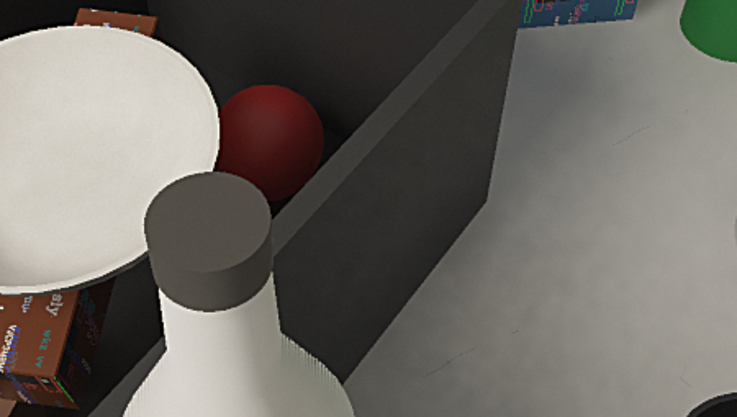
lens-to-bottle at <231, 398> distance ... 12 inches.
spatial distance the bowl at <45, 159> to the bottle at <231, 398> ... 10 inches.
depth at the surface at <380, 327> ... 23 inches.
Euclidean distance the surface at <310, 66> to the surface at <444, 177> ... 5 inches.
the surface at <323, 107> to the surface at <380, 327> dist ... 6 inches.
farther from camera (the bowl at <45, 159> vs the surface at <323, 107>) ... The surface at <323, 107>.
